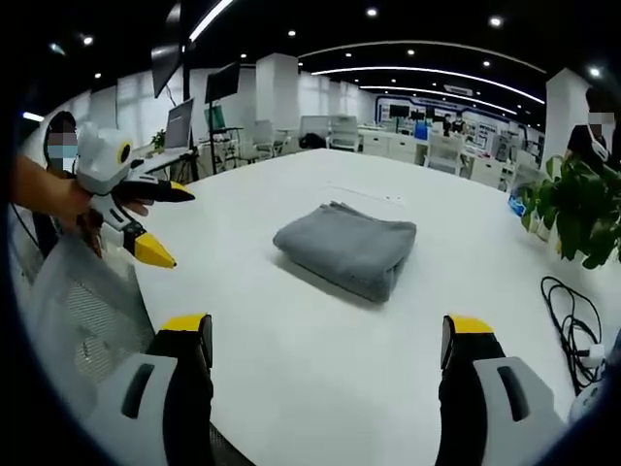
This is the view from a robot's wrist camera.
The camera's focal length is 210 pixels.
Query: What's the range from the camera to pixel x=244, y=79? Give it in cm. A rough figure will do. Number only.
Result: 377
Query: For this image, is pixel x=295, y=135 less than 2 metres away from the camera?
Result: No
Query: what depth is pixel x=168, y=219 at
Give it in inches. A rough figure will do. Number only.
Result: 18
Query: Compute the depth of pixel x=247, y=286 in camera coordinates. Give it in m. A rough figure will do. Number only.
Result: 0.28
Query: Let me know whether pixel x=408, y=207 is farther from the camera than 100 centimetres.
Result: No
